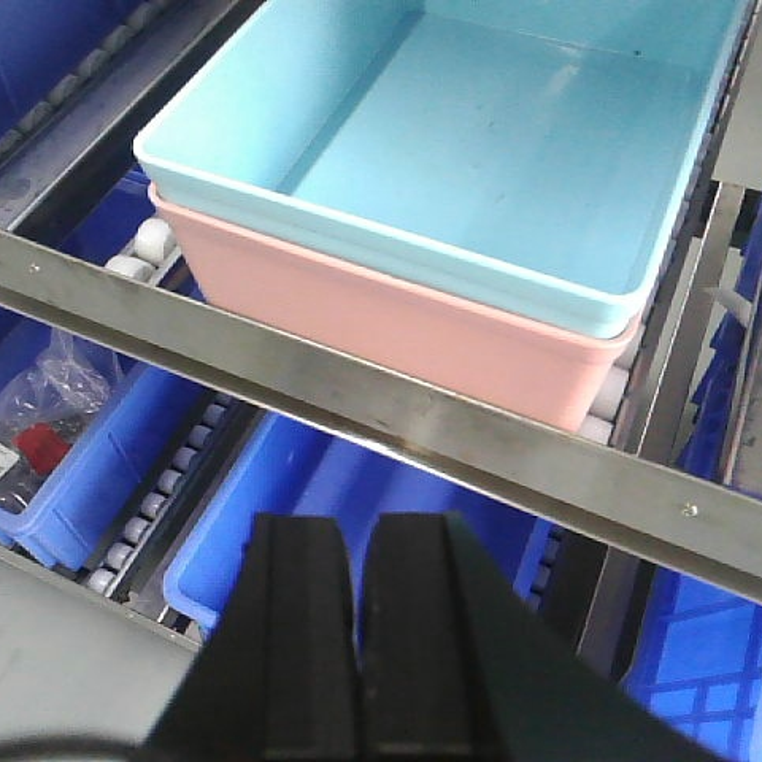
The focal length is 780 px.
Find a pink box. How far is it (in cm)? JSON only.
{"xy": [542, 372], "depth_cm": 34.7}
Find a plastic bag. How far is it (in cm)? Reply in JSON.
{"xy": [29, 427], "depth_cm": 95.6}
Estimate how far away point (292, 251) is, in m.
0.357
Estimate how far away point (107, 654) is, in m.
1.017
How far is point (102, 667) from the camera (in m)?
1.017
